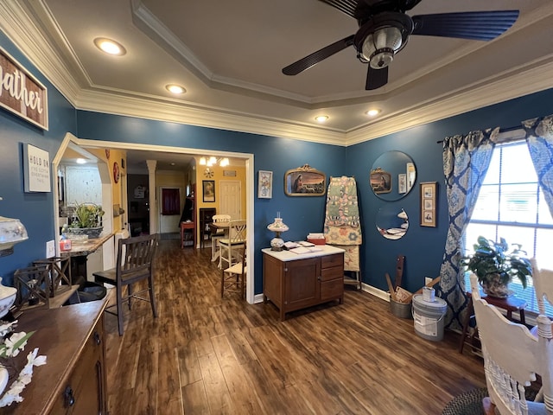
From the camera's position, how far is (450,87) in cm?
225

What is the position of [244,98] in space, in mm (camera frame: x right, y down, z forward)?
(-343, -1178, 2490)

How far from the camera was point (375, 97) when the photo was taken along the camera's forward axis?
2531 mm

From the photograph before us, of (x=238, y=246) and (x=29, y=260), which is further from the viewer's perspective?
(x=238, y=246)

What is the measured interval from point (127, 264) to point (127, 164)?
20.5ft

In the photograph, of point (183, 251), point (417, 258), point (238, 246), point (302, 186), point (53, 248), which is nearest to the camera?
point (53, 248)

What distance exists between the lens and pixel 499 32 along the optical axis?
1113 mm

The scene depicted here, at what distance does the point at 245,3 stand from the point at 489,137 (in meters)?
2.39

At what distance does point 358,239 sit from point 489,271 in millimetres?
1663

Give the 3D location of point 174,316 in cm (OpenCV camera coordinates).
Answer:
(-125, 133, 281)

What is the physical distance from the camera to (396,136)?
3078 mm

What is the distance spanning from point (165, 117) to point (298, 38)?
1701 millimetres

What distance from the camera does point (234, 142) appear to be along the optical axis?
2.99 metres

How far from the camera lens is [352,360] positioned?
6.77 feet

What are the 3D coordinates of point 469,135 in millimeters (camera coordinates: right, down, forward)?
(1927, -720, 2287)

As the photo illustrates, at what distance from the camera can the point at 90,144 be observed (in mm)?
2305

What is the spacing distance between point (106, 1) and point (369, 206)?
343 centimetres

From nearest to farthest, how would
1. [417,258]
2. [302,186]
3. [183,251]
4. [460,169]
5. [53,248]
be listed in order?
[53,248]
[460,169]
[417,258]
[302,186]
[183,251]

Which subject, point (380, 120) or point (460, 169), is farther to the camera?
point (380, 120)

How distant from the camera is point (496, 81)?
209cm

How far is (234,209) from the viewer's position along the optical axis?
7.14m

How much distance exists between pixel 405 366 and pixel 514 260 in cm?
126

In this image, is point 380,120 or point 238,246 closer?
point 380,120
